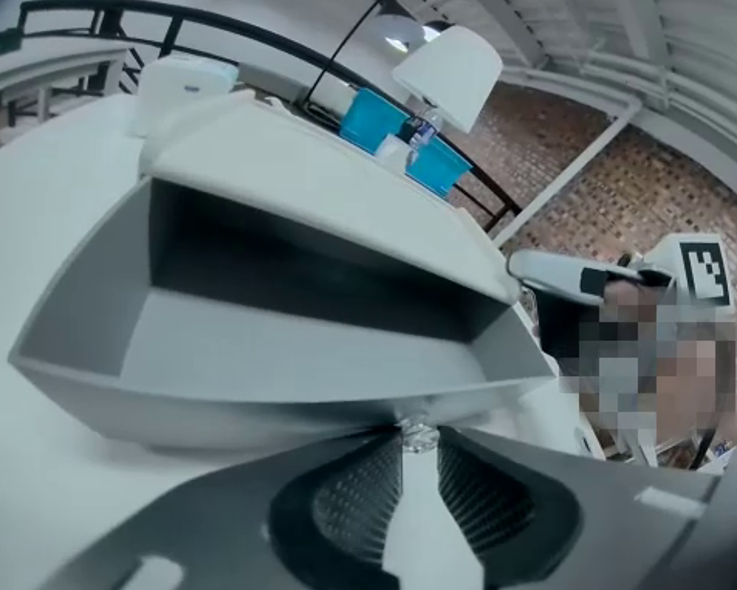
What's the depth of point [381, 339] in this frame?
Looking through the camera, point [381, 339] is about 164 mm away.
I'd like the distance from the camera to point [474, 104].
Point [474, 104] lies at roughly 419 mm from the camera.
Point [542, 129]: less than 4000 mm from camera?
Yes.
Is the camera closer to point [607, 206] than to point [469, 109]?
No.
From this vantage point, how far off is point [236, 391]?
The photo places point [236, 391] at a depth of 118 mm.
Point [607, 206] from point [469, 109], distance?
Point [607, 206] and point [469, 109] are 1973 mm apart.
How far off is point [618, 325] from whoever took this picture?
Point [618, 325] lies at roughly 110 mm from the camera.
